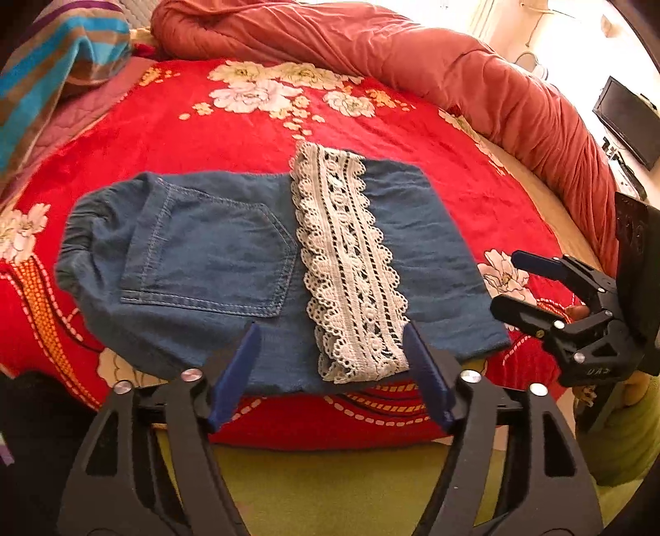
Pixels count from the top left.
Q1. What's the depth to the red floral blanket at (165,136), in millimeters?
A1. Roughly 250 millimeters.

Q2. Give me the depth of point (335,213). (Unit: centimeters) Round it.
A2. Estimated at 19 centimeters.

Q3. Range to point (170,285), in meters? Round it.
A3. Around 0.12 meters.

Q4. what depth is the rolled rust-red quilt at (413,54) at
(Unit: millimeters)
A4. 468 millimeters or so.

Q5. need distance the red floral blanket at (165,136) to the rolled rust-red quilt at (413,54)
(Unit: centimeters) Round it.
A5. It comes to 62 centimeters.

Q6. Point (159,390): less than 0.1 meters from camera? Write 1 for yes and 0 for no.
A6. 1

